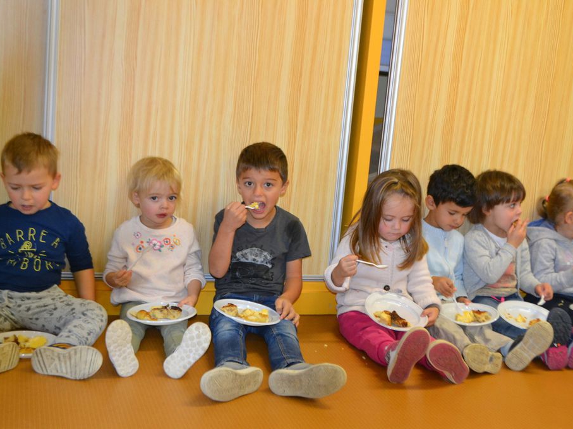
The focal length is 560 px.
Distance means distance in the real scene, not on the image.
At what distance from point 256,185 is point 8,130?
1.03m

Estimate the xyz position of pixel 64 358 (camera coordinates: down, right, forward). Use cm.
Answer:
(45, -69, 176)

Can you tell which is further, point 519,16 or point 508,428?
point 519,16

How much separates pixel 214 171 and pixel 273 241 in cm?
45

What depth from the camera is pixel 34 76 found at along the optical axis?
89.8 inches

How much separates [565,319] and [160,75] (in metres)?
1.94

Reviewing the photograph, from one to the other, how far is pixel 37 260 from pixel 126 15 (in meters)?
1.05

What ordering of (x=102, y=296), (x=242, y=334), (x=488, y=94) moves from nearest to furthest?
1. (x=242, y=334)
2. (x=102, y=296)
3. (x=488, y=94)

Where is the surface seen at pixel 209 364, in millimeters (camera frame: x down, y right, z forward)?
(544, -278, 2032)

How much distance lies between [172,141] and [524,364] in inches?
67.0

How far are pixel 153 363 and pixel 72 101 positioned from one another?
3.65ft

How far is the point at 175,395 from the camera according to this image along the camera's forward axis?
1.75m

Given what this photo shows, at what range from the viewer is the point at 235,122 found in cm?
252

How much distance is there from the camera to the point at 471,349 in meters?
2.11

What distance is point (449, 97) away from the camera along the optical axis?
282 centimetres

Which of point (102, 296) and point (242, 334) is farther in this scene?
point (102, 296)

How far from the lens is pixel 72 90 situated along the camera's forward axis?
229 centimetres

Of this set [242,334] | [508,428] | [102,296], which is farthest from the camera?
[102,296]

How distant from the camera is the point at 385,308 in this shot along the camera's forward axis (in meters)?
2.27

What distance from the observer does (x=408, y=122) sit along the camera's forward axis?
2780 millimetres

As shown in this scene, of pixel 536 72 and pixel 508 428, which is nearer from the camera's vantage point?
pixel 508 428

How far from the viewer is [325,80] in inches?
103

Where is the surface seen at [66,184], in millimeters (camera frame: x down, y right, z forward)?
(-125, -917, 2349)
